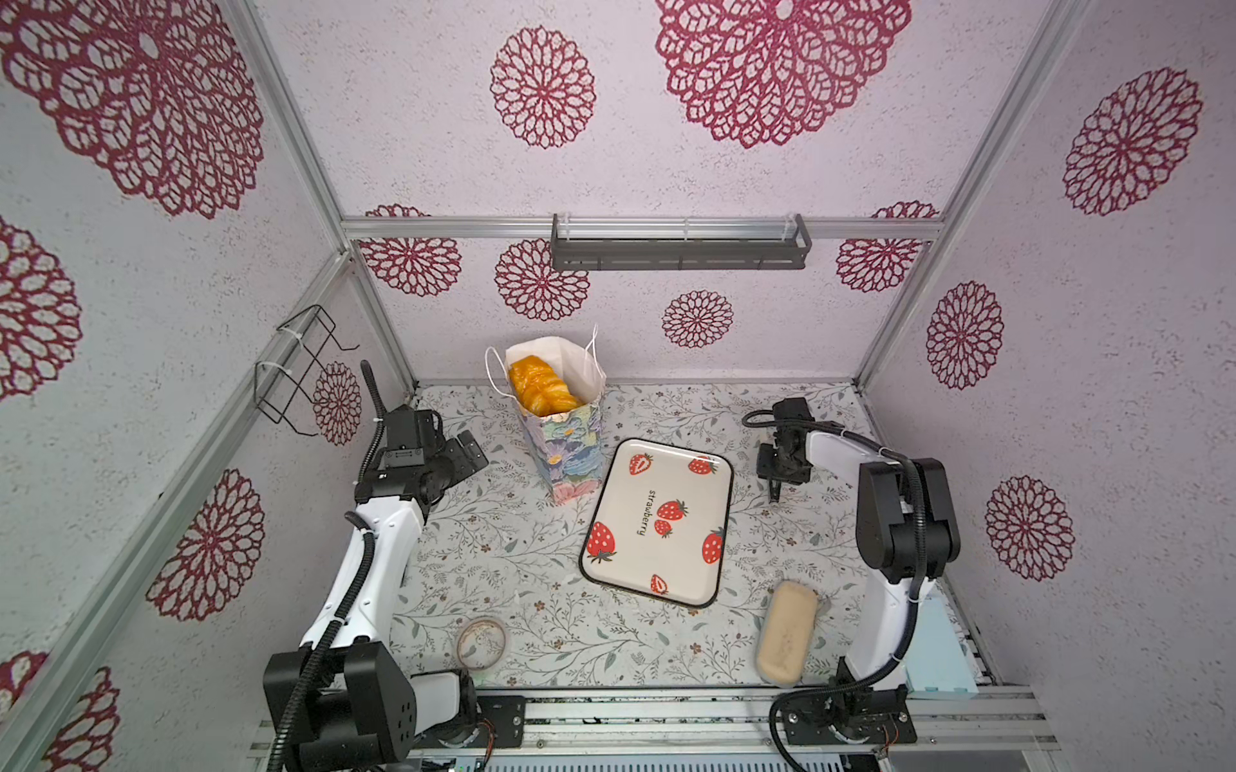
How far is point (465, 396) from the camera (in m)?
1.219
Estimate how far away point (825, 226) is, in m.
0.938
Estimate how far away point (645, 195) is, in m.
0.915
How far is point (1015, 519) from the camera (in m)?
0.819
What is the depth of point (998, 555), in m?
0.855
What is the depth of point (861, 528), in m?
0.595
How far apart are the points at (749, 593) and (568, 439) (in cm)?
44.3
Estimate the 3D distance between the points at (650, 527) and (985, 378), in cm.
69.2
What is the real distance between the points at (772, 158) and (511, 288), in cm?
58.5
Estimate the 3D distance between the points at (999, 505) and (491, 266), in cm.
108.4
